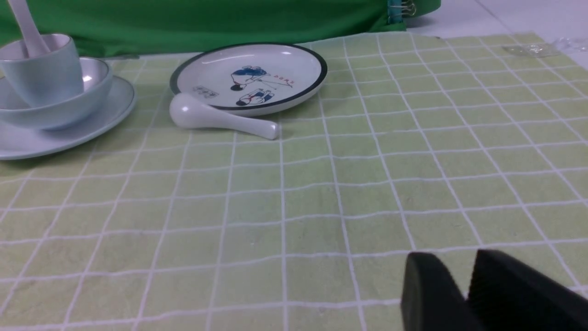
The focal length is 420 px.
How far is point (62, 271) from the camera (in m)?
0.308
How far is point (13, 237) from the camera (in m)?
0.340
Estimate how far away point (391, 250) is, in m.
0.307
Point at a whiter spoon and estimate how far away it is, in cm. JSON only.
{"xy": [193, 114], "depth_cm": 44.2}
